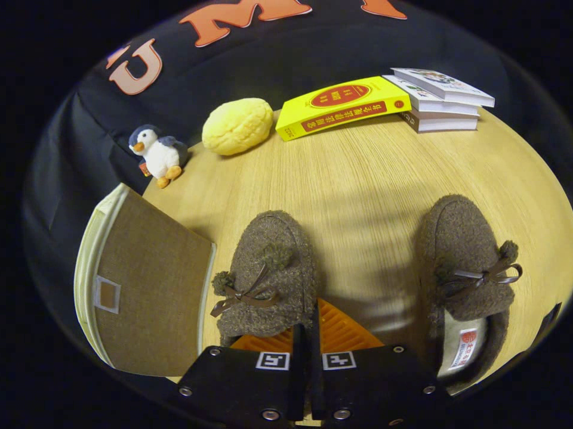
Q1. Where in the image can you see the worktop?
A1. (362, 173)

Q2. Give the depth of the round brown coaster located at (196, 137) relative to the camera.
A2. This image doesn't seem to have a round brown coaster in it.

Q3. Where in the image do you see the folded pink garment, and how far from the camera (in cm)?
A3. The camera can't see the folded pink garment from here.

